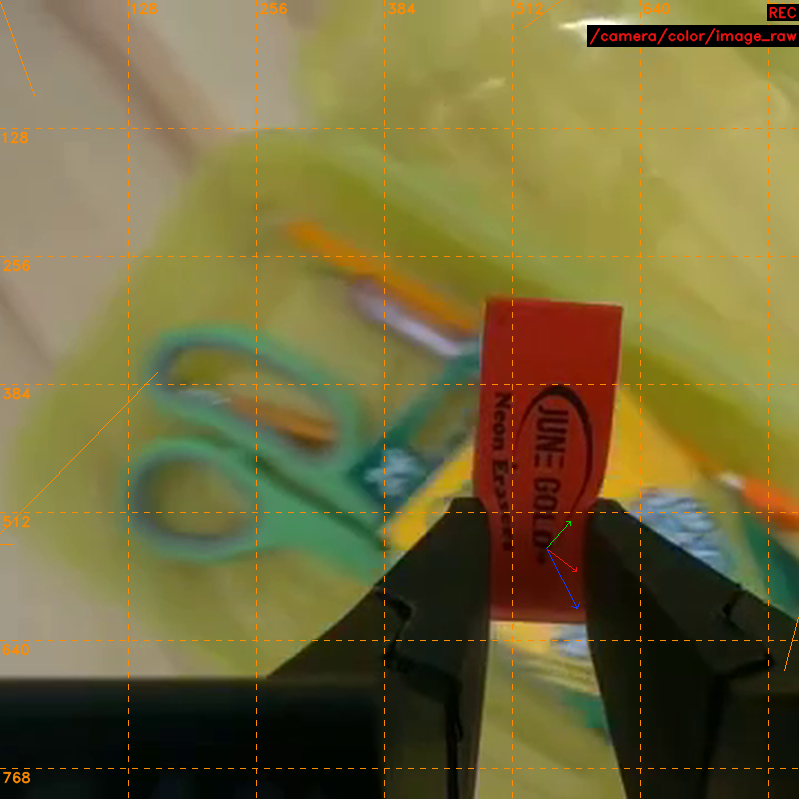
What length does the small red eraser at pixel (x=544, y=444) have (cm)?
It measures roughly 4.4 cm.
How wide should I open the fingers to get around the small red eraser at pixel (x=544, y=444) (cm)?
About 1.8 cm, judging by the image.
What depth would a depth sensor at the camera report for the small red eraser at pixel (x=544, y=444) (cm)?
I'd estimate 9.9 cm.
